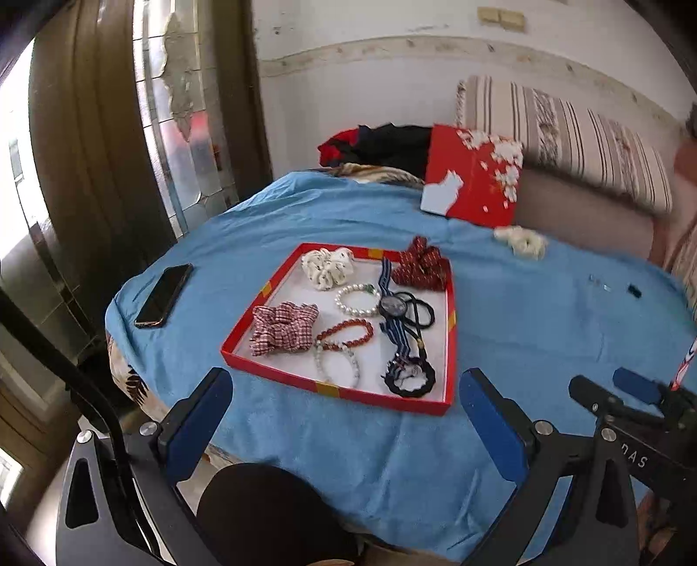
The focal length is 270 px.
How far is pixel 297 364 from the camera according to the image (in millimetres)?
301

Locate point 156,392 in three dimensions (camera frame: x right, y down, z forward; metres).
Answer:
(-0.268, 0.150, 0.281)

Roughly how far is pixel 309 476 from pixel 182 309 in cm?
33.8

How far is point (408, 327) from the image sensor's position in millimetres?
343

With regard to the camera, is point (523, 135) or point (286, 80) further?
point (286, 80)

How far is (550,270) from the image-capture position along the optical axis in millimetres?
438

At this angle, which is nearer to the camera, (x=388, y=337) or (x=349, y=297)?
(x=388, y=337)

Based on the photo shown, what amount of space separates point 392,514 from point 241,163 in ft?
4.158

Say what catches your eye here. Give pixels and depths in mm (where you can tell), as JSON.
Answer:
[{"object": "blue-strapped watch", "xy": [393, 307], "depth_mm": 347}, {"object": "dark red scrunchie", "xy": [421, 264], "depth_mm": 399}, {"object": "black phone", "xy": [163, 296], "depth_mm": 411}, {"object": "red bead bracelet", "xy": [347, 333]}, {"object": "pearl bracelet", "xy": [358, 301]}, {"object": "plaid scrunchie", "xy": [283, 333], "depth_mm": 299}]

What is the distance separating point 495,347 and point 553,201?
533mm

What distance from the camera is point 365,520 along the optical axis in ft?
0.590

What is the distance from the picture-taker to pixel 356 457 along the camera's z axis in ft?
0.718

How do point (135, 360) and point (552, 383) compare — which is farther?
point (135, 360)

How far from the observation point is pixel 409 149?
0.791 meters

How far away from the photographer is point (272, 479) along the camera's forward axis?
19.2 cm

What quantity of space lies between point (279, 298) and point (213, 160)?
0.872 meters

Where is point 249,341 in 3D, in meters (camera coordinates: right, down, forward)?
(-0.117, 0.068, 0.298)

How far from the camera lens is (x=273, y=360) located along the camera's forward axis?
0.304m
